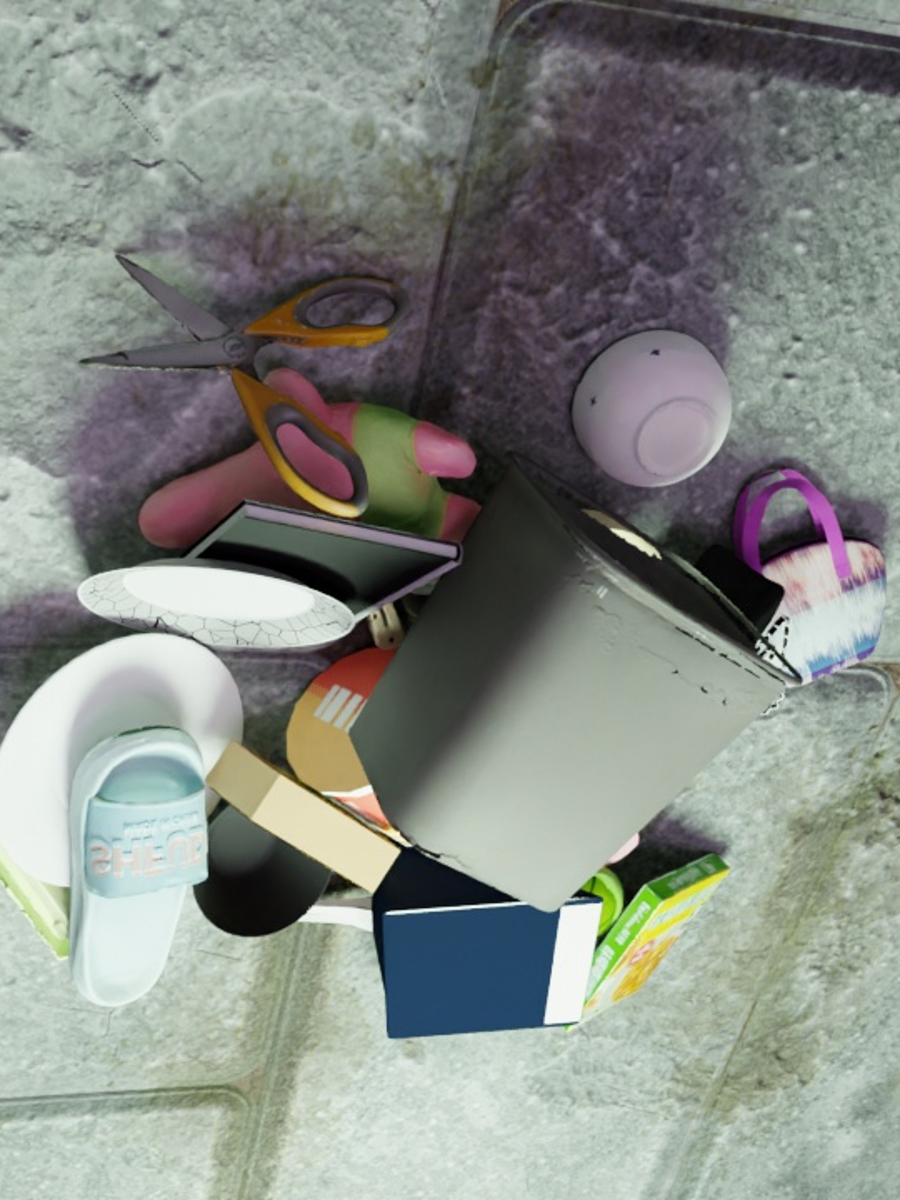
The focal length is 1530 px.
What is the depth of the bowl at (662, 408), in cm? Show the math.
Edge pixels: (570, 408), (733, 408)
Physical size: about 11.5 cm
Apparent size = 733 - 570 = 163 px
Depth = focal length * physical size / apparent size = 1530 * 11.5 / 163 = 107.9 cm
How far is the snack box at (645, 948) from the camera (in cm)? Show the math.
Edge pixels: (709, 854), (581, 1022)
Physical size: about 19.1 cm
Apparent size = sqrt((709 - 581)^2 + (1022 - 854)^2) = 211 px
Depth = focal length * physical size / apparent size = 1530 * 19.1 / 211 = 138.5 cm
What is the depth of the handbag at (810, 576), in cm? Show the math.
Edge pixels: (784, 468), (844, 668)
Physical size: about 16.4 cm
Apparent size = sqrt((844 - 784)^2 + (668 - 468)^2) = 209 px
Depth = focal length * physical size / apparent size = 1530 * 16.4 / 209 = 120.1 cm
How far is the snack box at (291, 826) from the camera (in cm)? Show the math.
Edge pixels: (216, 764), (388, 872)
Physical size: about 15.3 cm
Apparent size = sqrt((388 - 216)^2 + (872 - 764)^2) = 203 px
Depth = focal length * physical size / apparent size = 1530 * 15.3 / 203 = 115.3 cm
